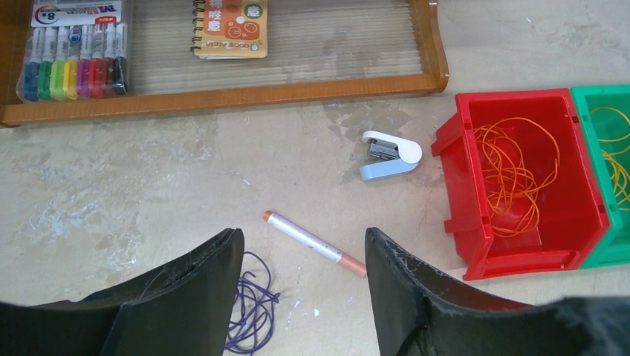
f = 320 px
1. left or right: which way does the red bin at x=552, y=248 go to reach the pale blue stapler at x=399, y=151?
Left.
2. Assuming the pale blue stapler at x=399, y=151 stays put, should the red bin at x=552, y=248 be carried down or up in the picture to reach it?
Up.
